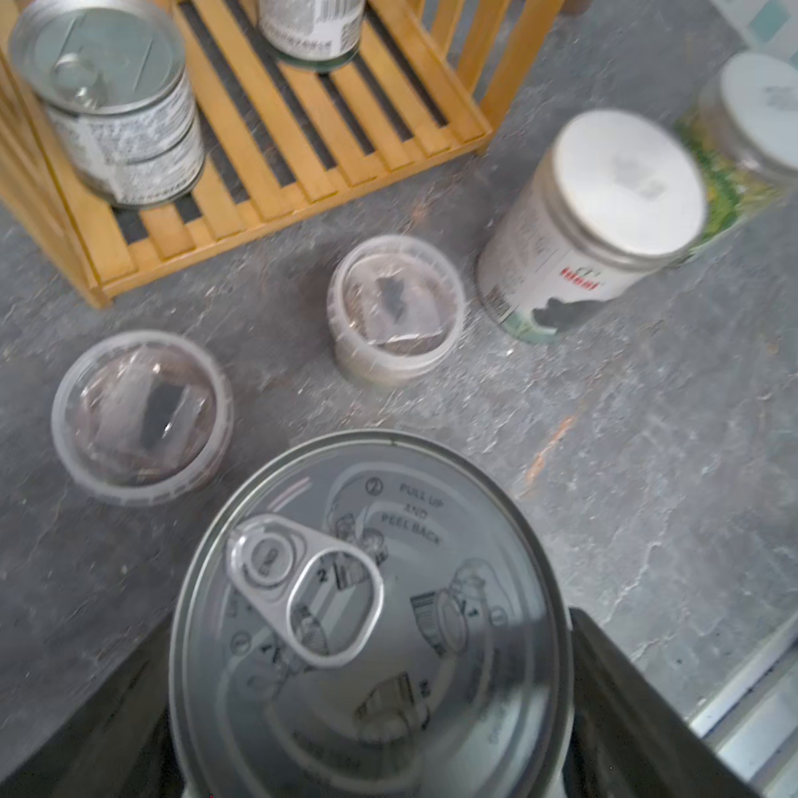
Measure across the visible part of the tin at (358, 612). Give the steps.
Actual size: about 7.4 cm
Edge pixels: (176, 612), (565, 614)
Size in pixels = sqrt((565 - 176)^2 + (614 - 612)^2) = 389 px
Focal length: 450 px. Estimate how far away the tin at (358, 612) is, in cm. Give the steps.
Depth = focal length * actual size / size in pixels = 450 * 7.4 / 389 = 8.6 cm
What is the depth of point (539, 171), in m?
0.233
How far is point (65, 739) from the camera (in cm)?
6.1
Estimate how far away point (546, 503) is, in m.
0.268
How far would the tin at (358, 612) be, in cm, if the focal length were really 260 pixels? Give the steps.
Depth = focal length * actual size / size in pixels = 260 * 7.4 / 389 = 4.9 cm
